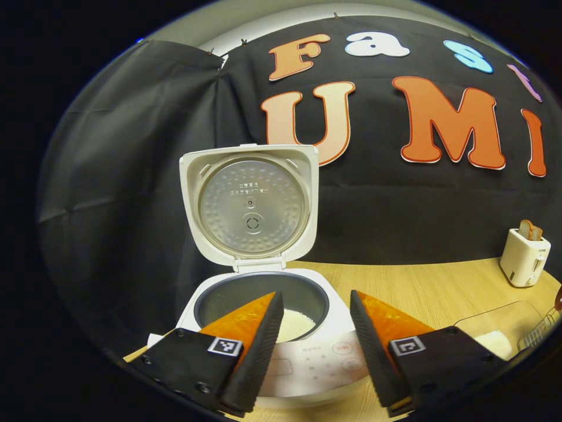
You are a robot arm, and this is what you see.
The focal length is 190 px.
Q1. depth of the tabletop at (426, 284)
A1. It's 38.9 cm away.

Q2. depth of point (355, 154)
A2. It's 49.7 cm away.

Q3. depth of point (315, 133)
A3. It's 55.1 cm away.

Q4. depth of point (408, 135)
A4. It's 38.9 cm away.

